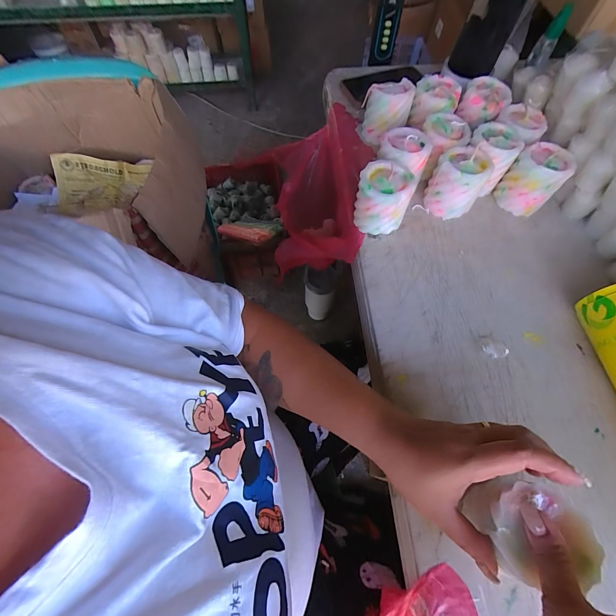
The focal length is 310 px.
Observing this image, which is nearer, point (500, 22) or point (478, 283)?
point (478, 283)

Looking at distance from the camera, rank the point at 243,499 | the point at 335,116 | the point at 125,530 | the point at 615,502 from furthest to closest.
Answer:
the point at 335,116
the point at 615,502
the point at 243,499
the point at 125,530

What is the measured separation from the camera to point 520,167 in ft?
1.386

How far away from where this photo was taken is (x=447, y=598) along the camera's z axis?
10.26 inches

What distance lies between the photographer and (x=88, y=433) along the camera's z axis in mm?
163

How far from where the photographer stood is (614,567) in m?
0.271

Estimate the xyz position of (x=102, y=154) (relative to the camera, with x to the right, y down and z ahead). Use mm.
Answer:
(-418, -311, 627)

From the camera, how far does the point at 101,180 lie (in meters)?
0.619

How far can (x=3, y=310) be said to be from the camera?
167 mm

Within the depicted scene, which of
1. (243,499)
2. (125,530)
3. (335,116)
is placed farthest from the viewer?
(335,116)

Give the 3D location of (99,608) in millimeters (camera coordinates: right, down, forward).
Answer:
(-90, 130, 134)

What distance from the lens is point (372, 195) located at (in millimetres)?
377

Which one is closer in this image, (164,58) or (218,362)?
(218,362)

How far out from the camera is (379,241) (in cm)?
43.3

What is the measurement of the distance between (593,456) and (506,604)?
17.0 centimetres

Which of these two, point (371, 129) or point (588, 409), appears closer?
point (588, 409)

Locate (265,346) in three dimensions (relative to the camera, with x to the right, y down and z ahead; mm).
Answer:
(-44, 40, 320)

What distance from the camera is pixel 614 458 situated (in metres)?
0.315

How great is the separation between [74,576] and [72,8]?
207.9 cm

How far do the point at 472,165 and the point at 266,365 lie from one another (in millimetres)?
362

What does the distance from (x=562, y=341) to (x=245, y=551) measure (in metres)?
0.402

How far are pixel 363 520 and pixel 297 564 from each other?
17.6 cm

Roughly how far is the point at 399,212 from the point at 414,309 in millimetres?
130
